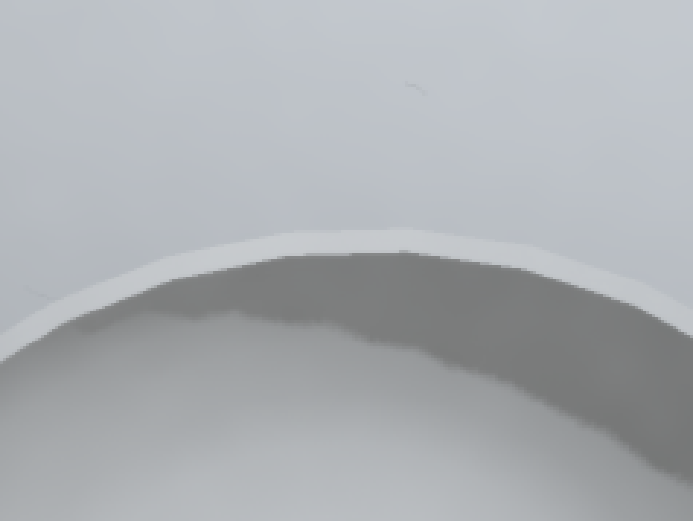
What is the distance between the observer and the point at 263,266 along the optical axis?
15.8cm

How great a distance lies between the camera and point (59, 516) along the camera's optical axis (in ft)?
0.620

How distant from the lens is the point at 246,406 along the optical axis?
0.619 feet

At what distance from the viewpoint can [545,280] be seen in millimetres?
162

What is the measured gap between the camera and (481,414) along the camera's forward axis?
192mm

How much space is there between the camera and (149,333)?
6.68 inches

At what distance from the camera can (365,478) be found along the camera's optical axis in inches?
7.80

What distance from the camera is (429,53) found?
19.1 cm

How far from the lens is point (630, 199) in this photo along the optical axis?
198 mm

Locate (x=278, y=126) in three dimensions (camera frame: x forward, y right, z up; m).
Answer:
(0.190, -0.010, 0.020)
